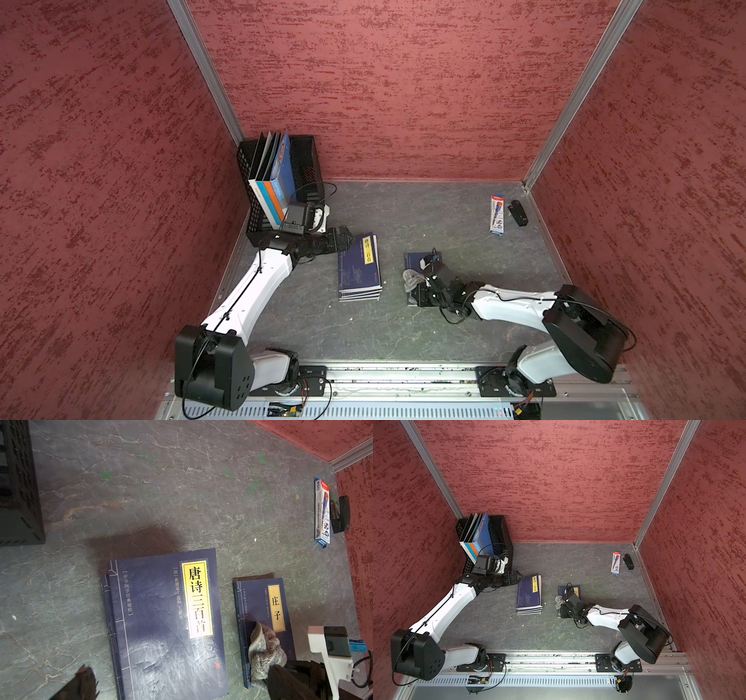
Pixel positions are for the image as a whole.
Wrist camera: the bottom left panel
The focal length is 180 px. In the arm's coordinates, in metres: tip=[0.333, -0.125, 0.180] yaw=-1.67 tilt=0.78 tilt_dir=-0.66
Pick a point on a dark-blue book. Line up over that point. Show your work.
Dark-blue book: at (259, 604)
Where the gripper would land: (133, 640)
Offset right in the image ≈ 0.259 m
Offset up in the image ≈ 0.038 m
Image right, in the arm's axes = (cos(yaw), sin(yaw)) = (cos(-1.67), sin(-1.67)) = (-0.099, -0.995)
Image up, in the arm's axes = (-sin(yaw), cos(yaw)) = (0.995, -0.099)
Move = offset right · image right + offset up · image up = 0.259 · (-0.099, -0.995) + 0.038 · (0.995, -0.099) = (0.012, -0.261) m
New position = tip + move = (0.333, -0.125) + (0.012, -0.261) = (0.345, -0.386) m
Length of the move = √(0.012² + (-0.261)²) = 0.261 m
Already lined up (within 0.02 m)? 0.261 ≥ 0.02, so no
